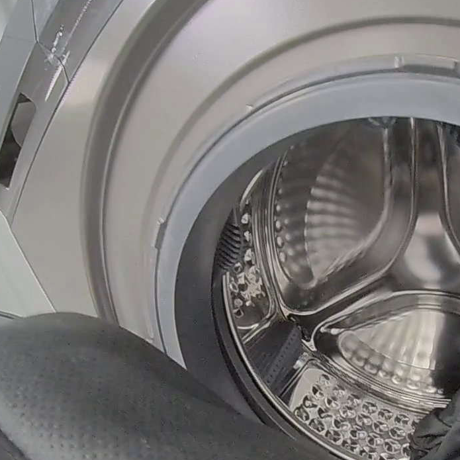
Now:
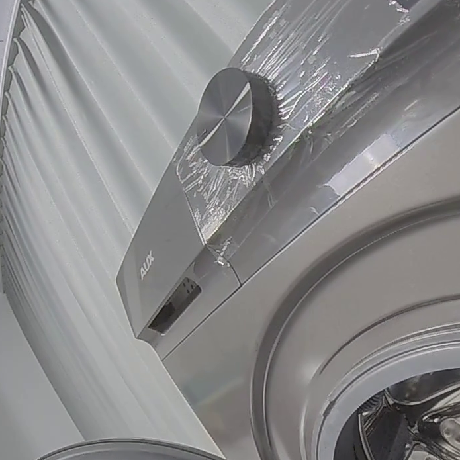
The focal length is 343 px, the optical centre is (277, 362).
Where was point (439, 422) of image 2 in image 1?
[336, 335]
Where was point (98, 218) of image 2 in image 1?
hidden
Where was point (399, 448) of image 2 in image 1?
[288, 358]
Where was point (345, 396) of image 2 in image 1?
[178, 210]
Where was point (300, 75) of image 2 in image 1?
out of view
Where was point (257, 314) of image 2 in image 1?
[84, 116]
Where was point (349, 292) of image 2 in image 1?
[183, 62]
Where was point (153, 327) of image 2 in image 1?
out of view
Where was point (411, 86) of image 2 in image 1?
out of view
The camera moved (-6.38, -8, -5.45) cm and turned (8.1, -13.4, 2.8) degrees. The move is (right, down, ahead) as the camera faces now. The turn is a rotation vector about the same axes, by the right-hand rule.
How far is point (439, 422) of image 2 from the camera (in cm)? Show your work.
Match in image 1: (336, 335)
Lens distortion: too large to triangulate
Estimated depth ≈ 56.3 cm
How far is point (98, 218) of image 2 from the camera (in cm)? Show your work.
Match in image 1: hidden, so can't triangulate
Estimated depth ≈ 127.9 cm
